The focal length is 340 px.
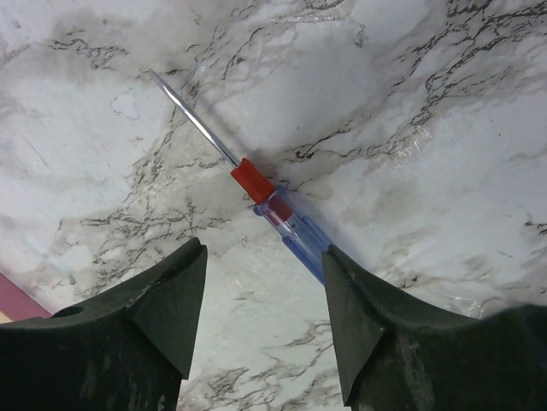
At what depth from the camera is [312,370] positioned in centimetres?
24.0

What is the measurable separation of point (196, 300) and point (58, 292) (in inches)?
6.65

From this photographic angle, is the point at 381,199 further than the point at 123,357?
Yes

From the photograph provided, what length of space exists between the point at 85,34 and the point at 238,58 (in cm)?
7.9

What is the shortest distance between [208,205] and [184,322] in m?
0.091

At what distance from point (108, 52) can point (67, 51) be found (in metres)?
0.023

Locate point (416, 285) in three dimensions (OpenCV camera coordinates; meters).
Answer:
(0.084, 0.046, 0.200)

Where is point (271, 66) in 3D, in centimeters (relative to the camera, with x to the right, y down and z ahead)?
(-0.2, -6.9, 16.2)

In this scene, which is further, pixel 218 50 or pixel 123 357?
pixel 218 50

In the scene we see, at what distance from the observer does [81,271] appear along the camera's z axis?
230 mm

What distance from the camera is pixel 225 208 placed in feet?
0.642

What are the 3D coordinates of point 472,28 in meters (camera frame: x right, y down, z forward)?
(0.086, -0.079, 0.145)

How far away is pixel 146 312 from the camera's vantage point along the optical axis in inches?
3.29

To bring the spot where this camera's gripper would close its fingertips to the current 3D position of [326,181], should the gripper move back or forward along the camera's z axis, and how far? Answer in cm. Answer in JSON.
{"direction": "forward", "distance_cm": 3.2}

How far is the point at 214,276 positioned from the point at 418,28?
176 mm

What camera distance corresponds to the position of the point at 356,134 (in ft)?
0.556

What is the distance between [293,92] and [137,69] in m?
0.081

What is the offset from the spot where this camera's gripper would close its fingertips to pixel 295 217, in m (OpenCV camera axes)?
(0.016, -0.014, 0.032)

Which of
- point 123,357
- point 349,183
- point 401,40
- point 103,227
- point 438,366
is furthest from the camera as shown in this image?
point 103,227

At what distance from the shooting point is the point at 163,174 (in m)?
0.192

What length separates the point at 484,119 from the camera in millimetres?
159

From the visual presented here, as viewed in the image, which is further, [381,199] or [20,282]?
[20,282]

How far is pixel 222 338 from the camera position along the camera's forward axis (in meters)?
0.238

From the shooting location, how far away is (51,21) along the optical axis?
16.6 centimetres

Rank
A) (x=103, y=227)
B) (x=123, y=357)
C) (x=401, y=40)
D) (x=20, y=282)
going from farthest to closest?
(x=20, y=282) > (x=103, y=227) > (x=401, y=40) > (x=123, y=357)

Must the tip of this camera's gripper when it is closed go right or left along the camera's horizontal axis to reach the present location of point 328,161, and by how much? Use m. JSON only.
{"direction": "right", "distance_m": 0.033}

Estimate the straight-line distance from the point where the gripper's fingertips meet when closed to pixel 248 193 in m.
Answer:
0.040
